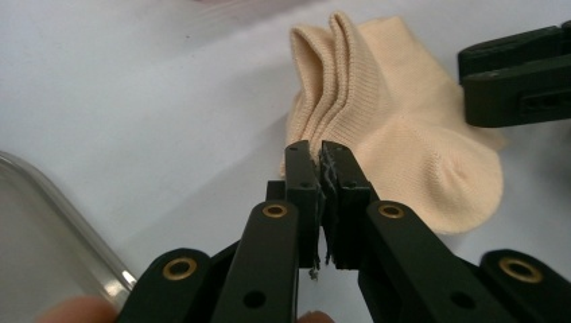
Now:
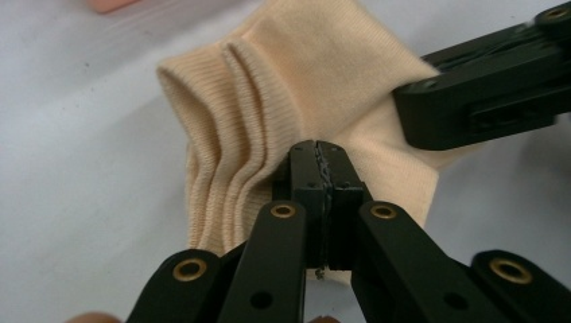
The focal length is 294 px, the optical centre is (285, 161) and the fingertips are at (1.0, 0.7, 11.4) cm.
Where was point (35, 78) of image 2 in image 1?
[147, 43]
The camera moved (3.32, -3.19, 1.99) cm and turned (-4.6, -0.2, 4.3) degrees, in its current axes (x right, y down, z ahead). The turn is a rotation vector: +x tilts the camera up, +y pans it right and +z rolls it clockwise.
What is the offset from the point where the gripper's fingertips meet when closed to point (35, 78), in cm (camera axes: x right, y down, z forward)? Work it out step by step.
Same point in image 1: (147, 43)
Lens distortion: small
Corrected for the turn = (147, 43) rotated by (4.6, 0.2, -4.3) degrees = (134, 26)
Disparity in x = 134 - 35 = 99 px
Pixels from centre = 134 - 285 = -151 px
Depth = (focal length * move right - pixels from centre * move ahead) / disparity = (294 * 3.32 - (-151) * 1.99) / 99 = (976.08 - (-300.49)) / 99 = 1276.57 / 99 = 12.9 cm
Right of the camera = (x - centre x) * depth / focal length = (35 - 285) * 12.9 / 294 = -11.0 cm
Down from the camera = (y - centre y) * depth / focal length = (78 - 161) * 12.9 / 294 = -3.6 cm
From the fingertips = (right, down, depth) - fingertips = (-11.0, -3.6, 12.9) - (1.0, 0.7, 11.4) = (-12.0, -4.3, 1.5) cm
Between the fingers? no
